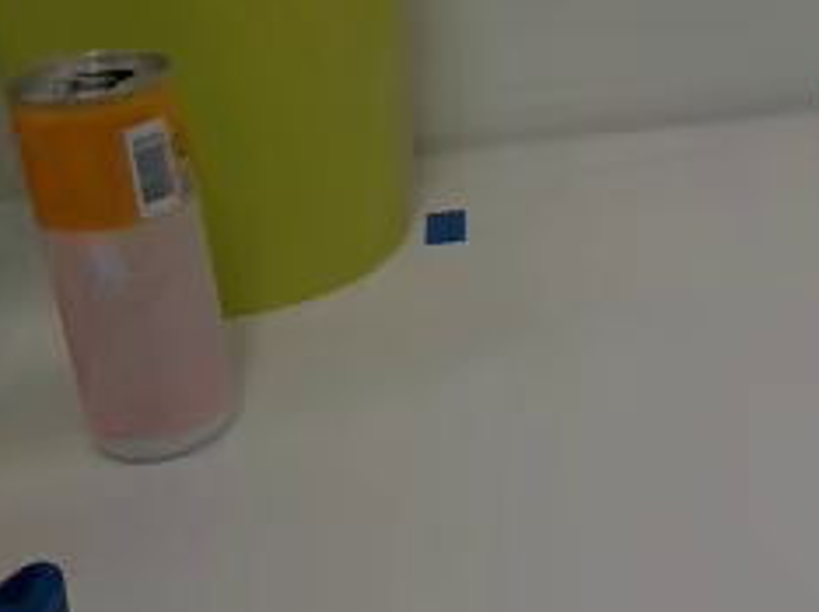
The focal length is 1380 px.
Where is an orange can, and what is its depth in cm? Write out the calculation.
Pixel: (131, 250)
Endpoints: (81, 57), (177, 454)
Size in pixels = √((177 − 81)² + (454 − 57)²) = 408 px
True size ≈ 13.9 cm
Distance = focal length × true size / size in pixels = 1380 × 13.9 / 408 = 47.0 cm
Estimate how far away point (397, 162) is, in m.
0.616
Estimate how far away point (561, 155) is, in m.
0.730
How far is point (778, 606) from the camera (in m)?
0.383
